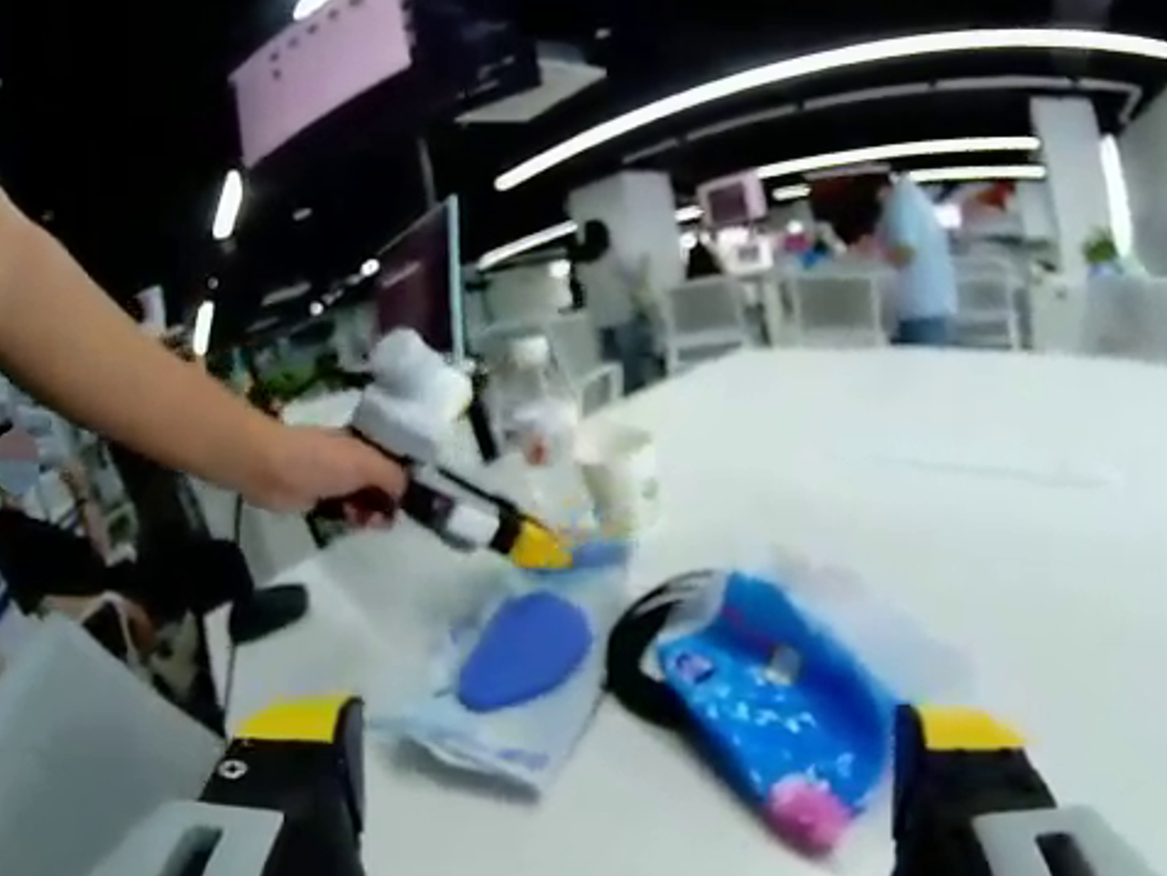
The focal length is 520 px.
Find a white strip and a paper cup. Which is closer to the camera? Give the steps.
White strip: pixel (850, 59), depth ~ 259.3 cm
Paper cup: pixel (605, 475), depth ~ 39.7 cm
Comparison: 39.7 < 259.3
Answer: paper cup
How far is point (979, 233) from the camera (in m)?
4.05
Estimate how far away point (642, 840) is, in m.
0.18
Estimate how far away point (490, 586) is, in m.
0.41
